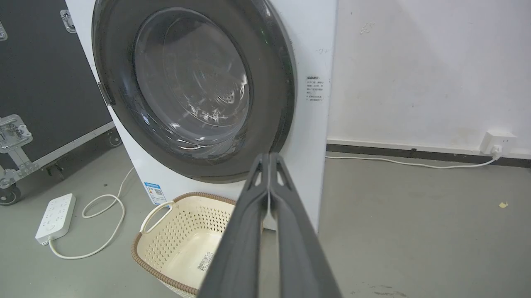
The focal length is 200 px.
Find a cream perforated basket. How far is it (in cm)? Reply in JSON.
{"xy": [174, 247], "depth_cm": 61.5}
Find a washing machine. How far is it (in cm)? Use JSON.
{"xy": [210, 67], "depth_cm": 45.3}
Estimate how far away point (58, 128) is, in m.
0.941
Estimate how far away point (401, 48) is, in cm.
73.0
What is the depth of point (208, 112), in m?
0.520
